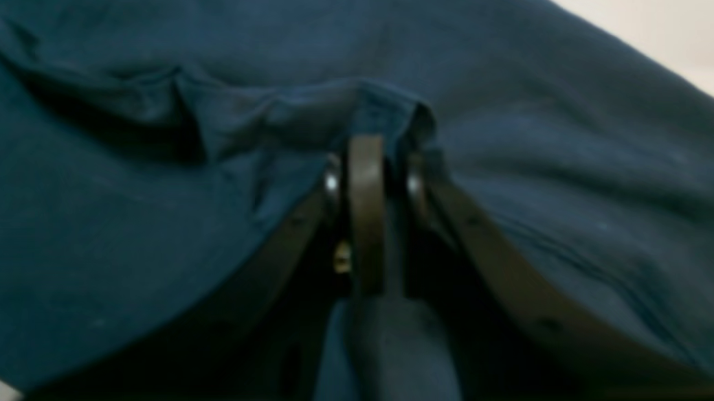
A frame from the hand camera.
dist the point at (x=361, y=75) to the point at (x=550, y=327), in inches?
4.0 inches
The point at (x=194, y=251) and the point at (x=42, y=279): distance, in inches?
2.0 inches
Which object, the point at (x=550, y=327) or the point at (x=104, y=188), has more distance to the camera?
the point at (x=104, y=188)
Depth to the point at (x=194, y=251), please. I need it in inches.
5.3 inches
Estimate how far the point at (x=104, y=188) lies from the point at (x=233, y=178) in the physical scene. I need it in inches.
1.8 inches
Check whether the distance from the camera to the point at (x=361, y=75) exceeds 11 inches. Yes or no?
no
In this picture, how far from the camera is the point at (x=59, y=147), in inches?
5.2 inches
